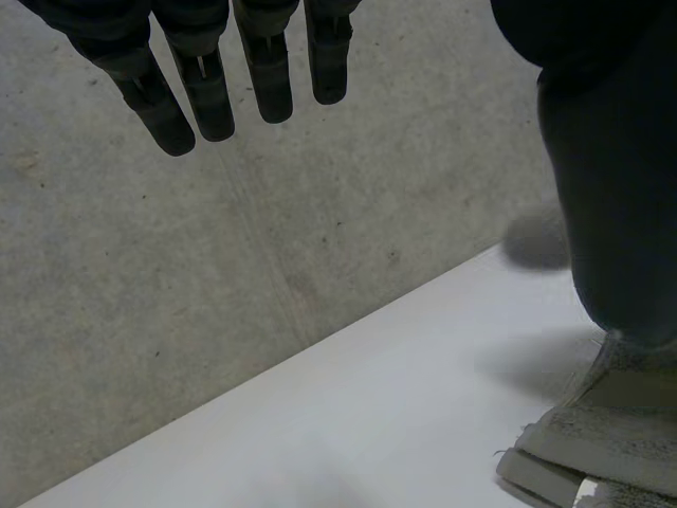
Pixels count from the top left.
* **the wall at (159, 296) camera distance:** 60.5 centimeters.
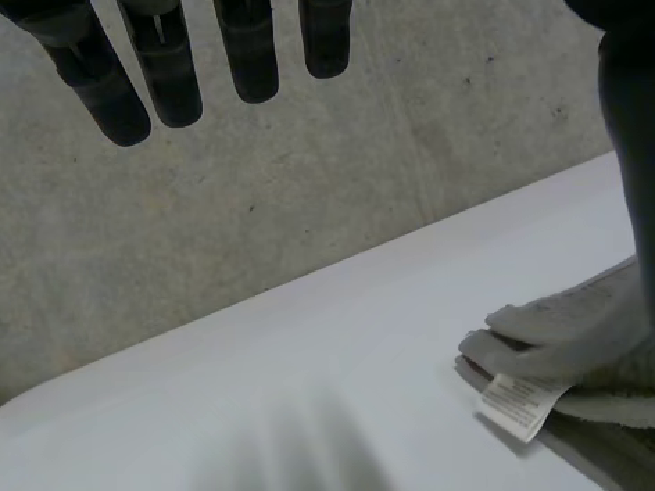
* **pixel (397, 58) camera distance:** 69.4 centimeters.
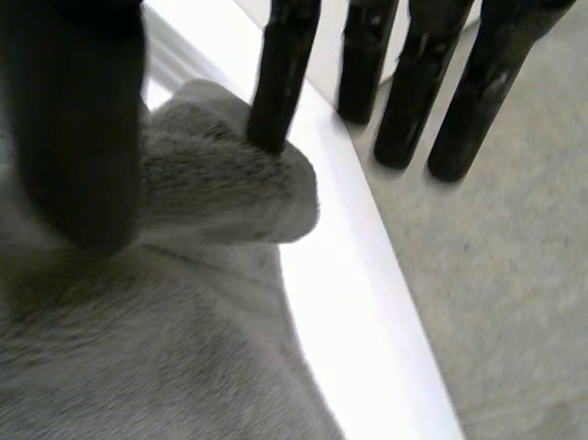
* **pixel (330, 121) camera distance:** 75.5 centimeters.
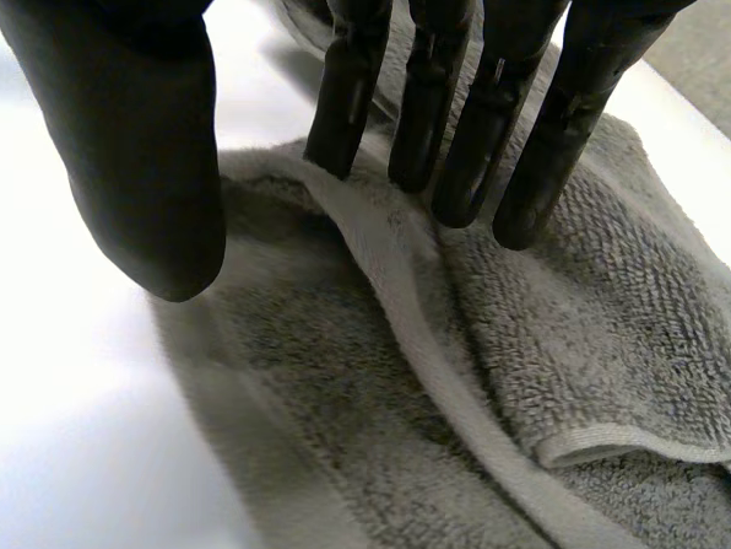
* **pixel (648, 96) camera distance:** 63.8 centimeters.
